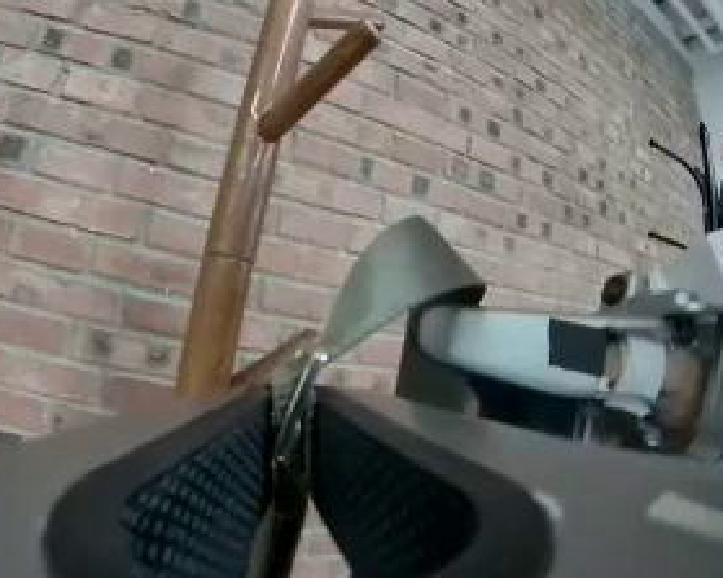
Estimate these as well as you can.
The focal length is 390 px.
In this photo, of the surface at x=307, y=63 and the surface at x=550, y=244, the more distant one is the surface at x=550, y=244.
Depth comparison of the surface at x=514, y=231 and the surface at x=14, y=312: the farther is the surface at x=514, y=231.
The depth of the surface at x=364, y=120 is 25 inches.
Of the two, the surface at x=47, y=348 and the surface at x=410, y=14, the farther is the surface at x=410, y=14.
Straight-line distance, the surface at x=514, y=231 to the surface at x=307, y=63: 21 inches.
Measured point to point, the surface at x=14, y=312 and the surface at x=47, y=348 are 3 inches apart.
Going straight from the surface at x=410, y=14 to the surface at x=550, y=244 covers 23 inches.
